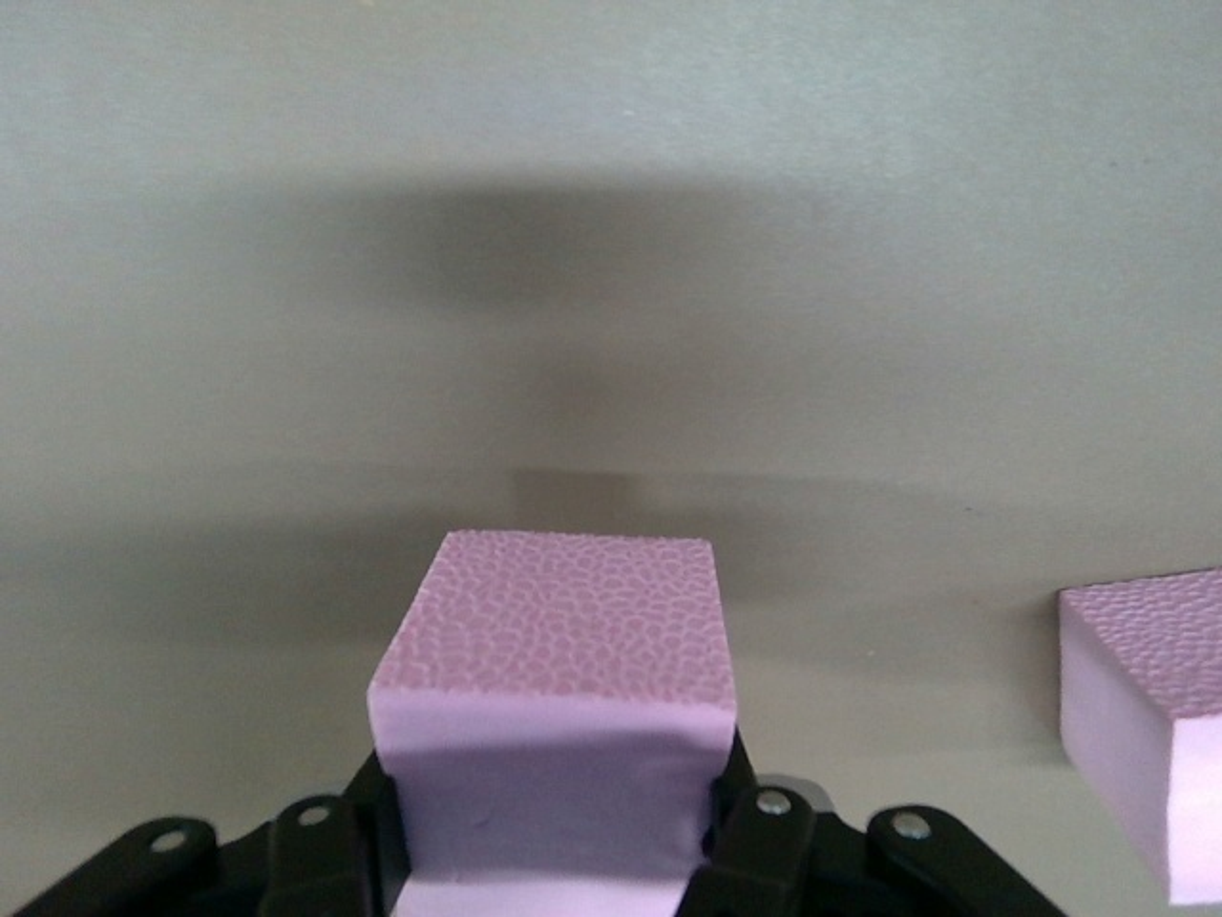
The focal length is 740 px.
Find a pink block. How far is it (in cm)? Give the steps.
Pixel: (1142, 639)
Edge pixels: (1140, 579), (1140, 853)
Size in pixels = 853 - 579 = 274 px
Real size ~ 7.6 cm
Depth = focal length * real size / size in pixels = 740 * 7.6 / 274 = 20.5 cm
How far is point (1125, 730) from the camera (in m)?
0.201
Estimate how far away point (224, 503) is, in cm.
24.0
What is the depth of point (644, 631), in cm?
13.6
